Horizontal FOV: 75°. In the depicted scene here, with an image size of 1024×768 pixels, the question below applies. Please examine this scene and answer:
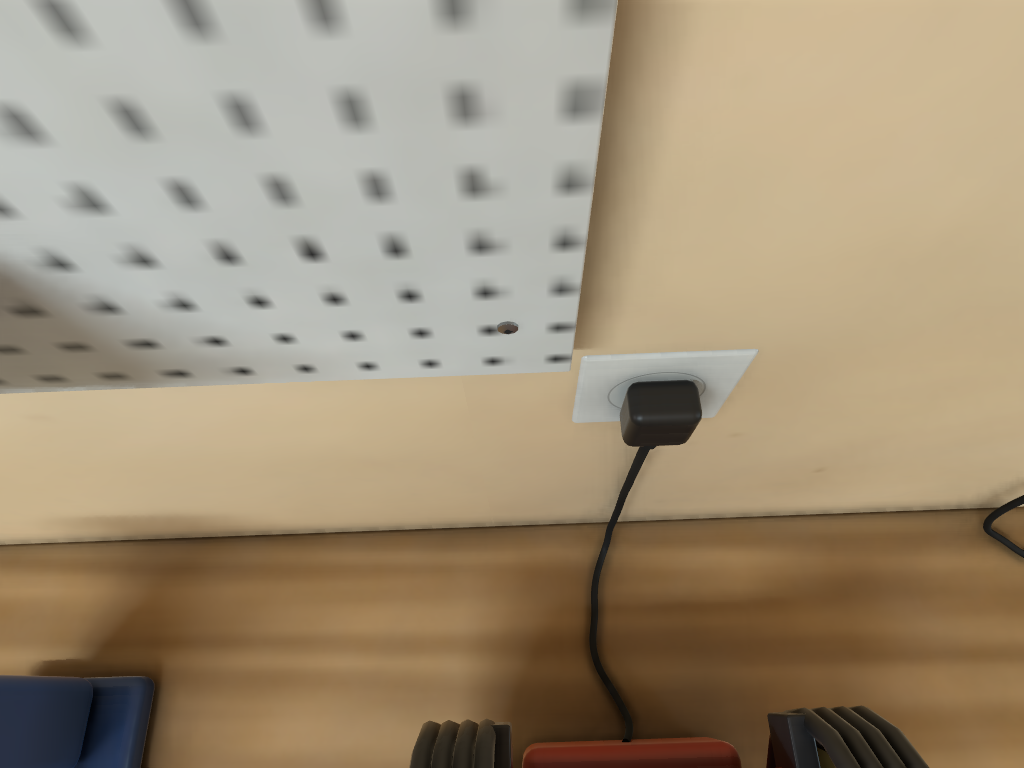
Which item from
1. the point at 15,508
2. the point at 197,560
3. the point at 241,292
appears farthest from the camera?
the point at 197,560

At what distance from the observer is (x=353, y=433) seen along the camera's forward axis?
1.287 ft

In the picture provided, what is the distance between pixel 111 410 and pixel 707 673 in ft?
1.615

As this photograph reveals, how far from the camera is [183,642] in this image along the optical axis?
58.4 cm

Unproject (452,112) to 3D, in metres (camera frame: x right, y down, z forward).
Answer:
(-0.013, -0.062, 0.150)

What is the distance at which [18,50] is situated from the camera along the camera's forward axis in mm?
132

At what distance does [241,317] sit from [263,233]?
0.051m

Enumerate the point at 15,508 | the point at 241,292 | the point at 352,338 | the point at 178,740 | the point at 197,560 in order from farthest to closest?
the point at 197,560, the point at 178,740, the point at 15,508, the point at 352,338, the point at 241,292

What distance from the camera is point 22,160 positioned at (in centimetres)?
15.9

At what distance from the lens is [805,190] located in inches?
8.29

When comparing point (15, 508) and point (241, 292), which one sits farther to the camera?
point (15, 508)

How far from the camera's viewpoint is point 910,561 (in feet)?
1.961

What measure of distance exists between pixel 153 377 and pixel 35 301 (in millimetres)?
59

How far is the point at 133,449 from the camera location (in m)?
0.405

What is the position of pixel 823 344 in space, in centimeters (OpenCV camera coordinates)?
(14.5, -1.8, 30.8)

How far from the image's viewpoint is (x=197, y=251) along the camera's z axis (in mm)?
193

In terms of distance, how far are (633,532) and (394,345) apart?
1.397 ft

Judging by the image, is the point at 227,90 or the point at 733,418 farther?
the point at 733,418

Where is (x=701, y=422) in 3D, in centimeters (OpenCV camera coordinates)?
(11.3, 2.3, 39.4)

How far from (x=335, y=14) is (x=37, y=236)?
0.118 m

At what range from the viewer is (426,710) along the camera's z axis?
55.6 centimetres

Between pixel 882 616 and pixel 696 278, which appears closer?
pixel 696 278

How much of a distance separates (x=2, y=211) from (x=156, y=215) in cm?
3.9
